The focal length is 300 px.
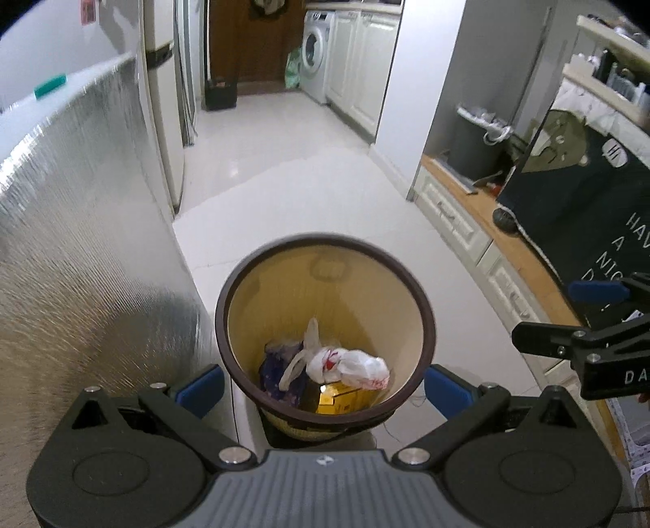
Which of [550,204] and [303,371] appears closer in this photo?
[303,371]

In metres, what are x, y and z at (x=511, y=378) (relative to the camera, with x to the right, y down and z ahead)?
(0.631, 0.277, 0.860)

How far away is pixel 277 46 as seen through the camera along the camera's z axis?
2.124 meters

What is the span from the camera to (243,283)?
36.2cm

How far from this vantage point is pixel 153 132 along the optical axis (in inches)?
31.91

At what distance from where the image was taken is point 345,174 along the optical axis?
1.448 m

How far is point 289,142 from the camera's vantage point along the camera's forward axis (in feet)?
5.316

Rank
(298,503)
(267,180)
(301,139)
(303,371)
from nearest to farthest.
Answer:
(298,503) → (303,371) → (267,180) → (301,139)

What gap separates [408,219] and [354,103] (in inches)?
38.27

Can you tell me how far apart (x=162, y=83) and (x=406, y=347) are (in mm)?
1149

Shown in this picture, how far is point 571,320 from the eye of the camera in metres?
0.722

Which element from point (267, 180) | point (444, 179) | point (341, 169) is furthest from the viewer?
point (341, 169)

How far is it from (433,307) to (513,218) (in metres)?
0.436

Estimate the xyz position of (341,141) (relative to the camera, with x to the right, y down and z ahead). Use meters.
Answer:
(0.105, -0.957, 1.690)

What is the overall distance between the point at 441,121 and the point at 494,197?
0.382 m

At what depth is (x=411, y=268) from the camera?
1101mm

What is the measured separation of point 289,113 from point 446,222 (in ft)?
4.939

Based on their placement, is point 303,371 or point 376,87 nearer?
point 303,371

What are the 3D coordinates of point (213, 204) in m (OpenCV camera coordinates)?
(-0.477, -0.397, 1.203)

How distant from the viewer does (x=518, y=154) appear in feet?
3.200

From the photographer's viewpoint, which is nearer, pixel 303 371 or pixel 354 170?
pixel 303 371

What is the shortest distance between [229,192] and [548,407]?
4.561 ft

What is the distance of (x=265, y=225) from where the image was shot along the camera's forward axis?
1155 millimetres
